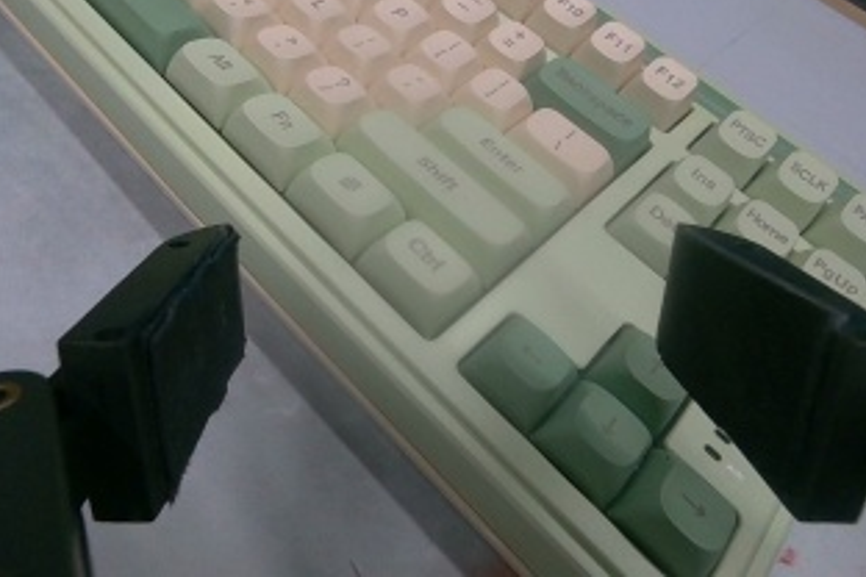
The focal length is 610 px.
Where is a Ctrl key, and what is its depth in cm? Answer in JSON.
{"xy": [423, 278], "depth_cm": 12.3}
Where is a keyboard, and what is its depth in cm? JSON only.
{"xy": [373, 95], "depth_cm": 15.6}
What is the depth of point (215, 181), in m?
0.136
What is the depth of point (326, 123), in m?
0.145
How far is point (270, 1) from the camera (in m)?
0.169
